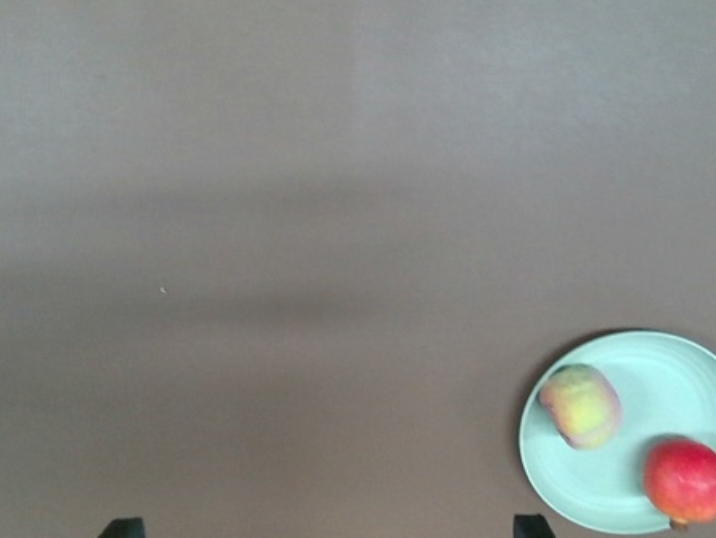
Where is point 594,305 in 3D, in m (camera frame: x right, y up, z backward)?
(0.234, -0.037, -0.606)

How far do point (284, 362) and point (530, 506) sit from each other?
0.312m

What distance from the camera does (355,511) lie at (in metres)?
0.689

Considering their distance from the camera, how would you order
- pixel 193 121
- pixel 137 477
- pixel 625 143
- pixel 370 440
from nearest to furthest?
1. pixel 625 143
2. pixel 193 121
3. pixel 370 440
4. pixel 137 477

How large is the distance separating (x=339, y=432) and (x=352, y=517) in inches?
4.24

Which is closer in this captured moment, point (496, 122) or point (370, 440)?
point (496, 122)

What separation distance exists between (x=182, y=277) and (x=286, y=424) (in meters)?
0.194

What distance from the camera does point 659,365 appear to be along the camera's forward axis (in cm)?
60.7

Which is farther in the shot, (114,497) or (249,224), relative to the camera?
(114,497)

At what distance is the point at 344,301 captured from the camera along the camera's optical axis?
2.080 feet

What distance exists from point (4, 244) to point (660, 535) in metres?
0.773

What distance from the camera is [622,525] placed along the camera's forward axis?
0.633 m

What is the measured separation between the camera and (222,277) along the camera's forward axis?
643 millimetres

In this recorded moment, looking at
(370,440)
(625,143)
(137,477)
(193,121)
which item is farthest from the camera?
(137,477)

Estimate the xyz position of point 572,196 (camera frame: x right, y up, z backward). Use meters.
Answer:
(0.202, 0.068, -0.584)

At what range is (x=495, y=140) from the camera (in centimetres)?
58.1

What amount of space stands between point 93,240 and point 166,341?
0.128 m

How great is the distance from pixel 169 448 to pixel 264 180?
32.5 centimetres

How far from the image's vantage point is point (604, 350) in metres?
0.607

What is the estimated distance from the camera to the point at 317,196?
61.3cm

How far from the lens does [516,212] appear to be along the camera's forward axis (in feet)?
1.948

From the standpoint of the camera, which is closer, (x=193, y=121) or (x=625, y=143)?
(x=625, y=143)

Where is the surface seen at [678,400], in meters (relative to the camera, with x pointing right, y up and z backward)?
(0.324, -0.133, -0.613)
